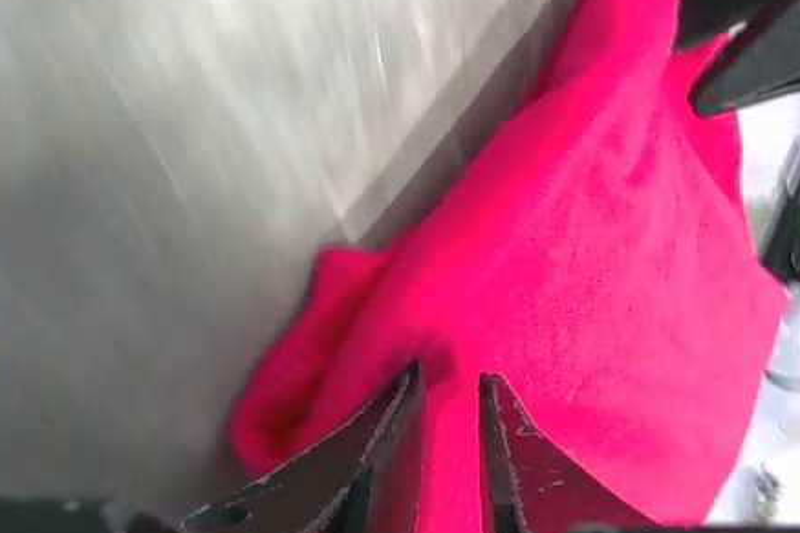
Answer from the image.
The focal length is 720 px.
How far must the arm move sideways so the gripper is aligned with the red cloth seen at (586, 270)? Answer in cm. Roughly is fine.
4 right
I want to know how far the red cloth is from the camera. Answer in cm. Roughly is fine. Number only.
20
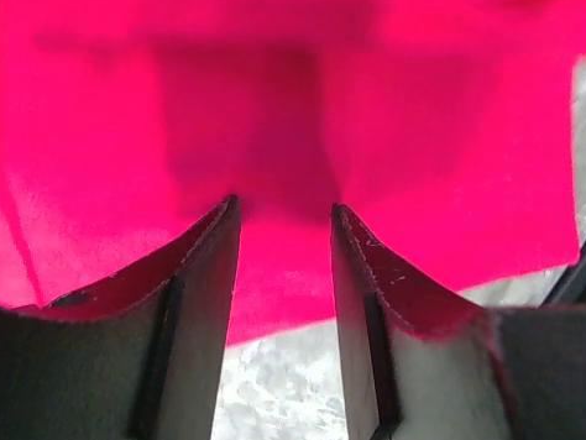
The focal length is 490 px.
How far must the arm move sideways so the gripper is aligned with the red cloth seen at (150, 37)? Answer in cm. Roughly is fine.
3 left
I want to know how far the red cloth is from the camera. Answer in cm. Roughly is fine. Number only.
12
